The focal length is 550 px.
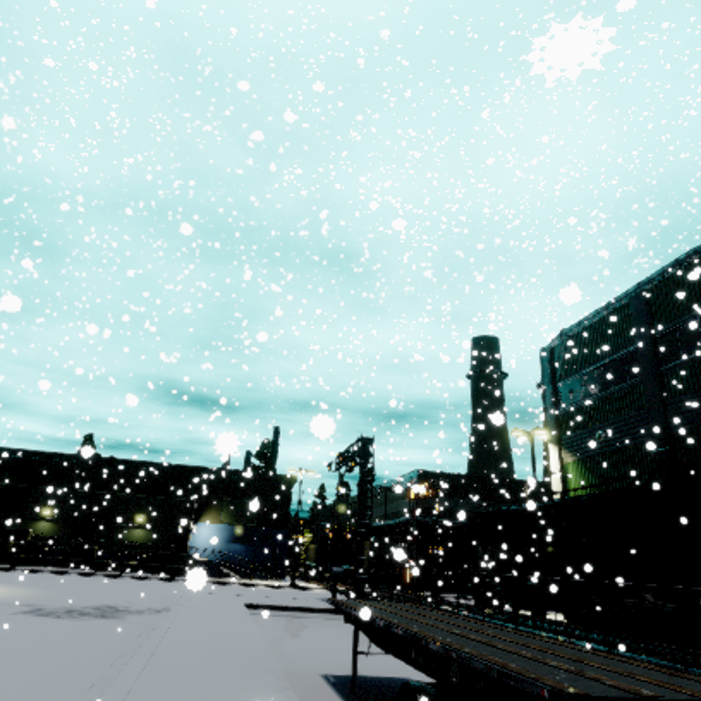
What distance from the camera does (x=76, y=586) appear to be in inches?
1228

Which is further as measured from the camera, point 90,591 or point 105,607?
point 90,591

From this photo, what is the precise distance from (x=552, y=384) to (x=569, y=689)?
3007 centimetres

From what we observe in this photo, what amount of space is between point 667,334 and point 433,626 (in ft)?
69.7

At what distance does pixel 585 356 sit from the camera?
100.0 ft

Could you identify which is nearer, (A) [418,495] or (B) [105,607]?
(B) [105,607]

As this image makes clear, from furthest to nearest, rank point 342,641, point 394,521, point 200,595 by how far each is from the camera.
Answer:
point 394,521
point 200,595
point 342,641

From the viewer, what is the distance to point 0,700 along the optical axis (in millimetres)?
8267

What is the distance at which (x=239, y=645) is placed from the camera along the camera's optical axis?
1330 centimetres

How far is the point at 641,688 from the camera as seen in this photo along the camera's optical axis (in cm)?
499

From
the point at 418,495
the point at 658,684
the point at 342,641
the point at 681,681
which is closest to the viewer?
the point at 658,684

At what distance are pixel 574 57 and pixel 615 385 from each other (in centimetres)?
2996

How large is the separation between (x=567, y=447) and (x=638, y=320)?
836 cm

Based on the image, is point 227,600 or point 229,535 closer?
point 227,600

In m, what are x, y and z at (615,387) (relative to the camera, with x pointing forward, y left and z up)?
(27.71, -13.16, -1.82)

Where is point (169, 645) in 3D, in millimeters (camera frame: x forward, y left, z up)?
(12550, 4102, -6668)

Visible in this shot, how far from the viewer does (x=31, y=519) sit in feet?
158

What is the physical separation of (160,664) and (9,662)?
10.5 feet

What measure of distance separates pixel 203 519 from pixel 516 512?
4044 cm

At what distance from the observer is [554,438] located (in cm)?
3204

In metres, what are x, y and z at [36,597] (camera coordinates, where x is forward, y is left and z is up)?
(23.87, 13.62, -10.71)

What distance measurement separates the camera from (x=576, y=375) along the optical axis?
31031 millimetres

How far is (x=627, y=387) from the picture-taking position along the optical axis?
88.2 feet
